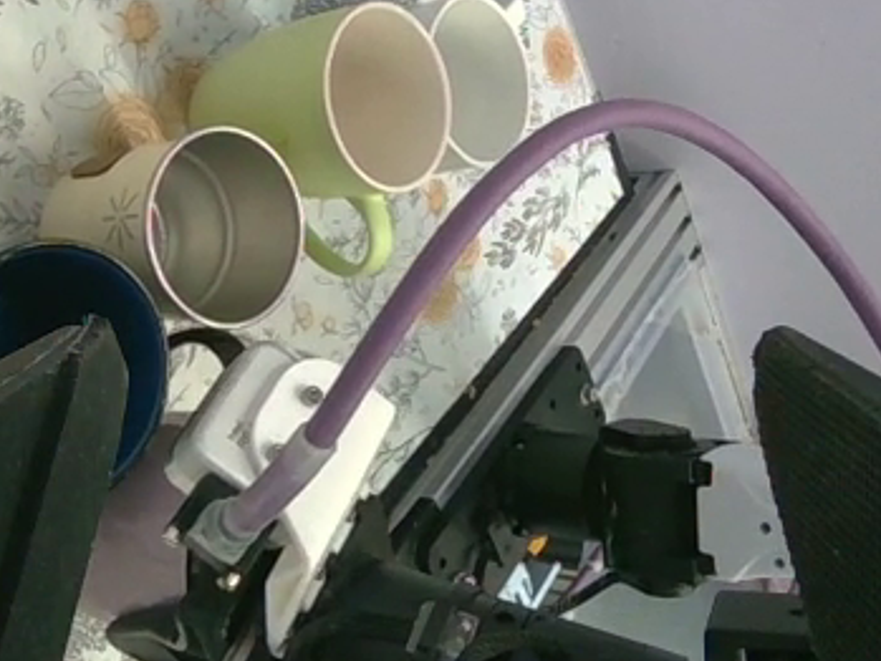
Does the tan mug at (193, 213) appear somewhere other than left of the photo's centre? Answer: no
Suppose the robot wants the tan mug dead centre in its view. Should it rotate the camera right or left? Answer: left
